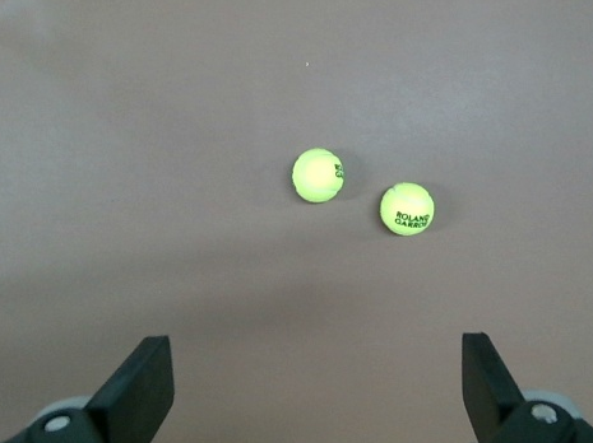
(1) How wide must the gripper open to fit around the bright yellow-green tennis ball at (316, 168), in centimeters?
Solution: approximately 6.6 centimetres
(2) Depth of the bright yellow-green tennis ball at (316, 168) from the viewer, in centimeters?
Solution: approximately 61.1 centimetres
